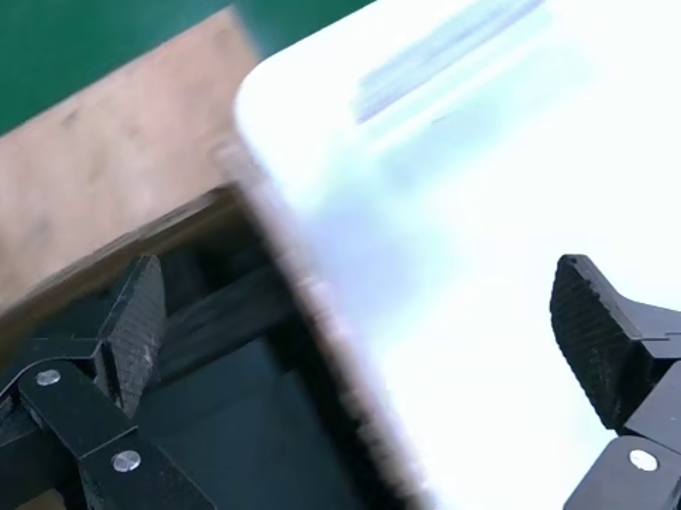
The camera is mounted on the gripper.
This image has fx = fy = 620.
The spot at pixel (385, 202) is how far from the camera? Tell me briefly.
49.5 cm or so.

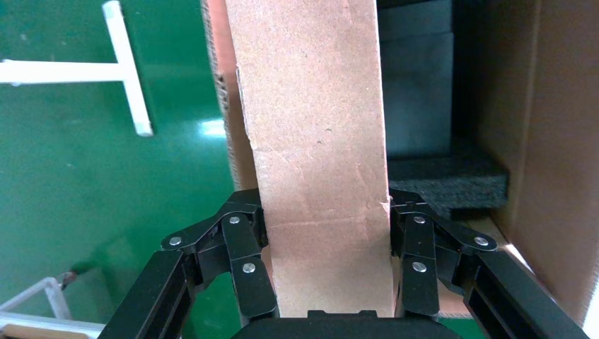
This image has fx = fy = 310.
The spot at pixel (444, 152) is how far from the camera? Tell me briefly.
45.3 cm or so.

